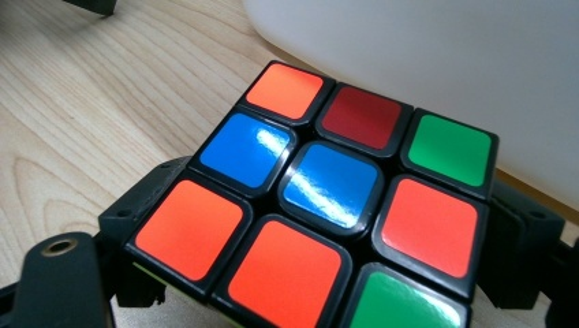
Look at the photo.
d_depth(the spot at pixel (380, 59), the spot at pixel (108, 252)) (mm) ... 43
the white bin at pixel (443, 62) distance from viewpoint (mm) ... 96
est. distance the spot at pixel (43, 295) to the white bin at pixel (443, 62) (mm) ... 118
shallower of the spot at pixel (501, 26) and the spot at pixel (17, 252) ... spot at pixel (501, 26)
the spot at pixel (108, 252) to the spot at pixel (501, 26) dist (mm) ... 116
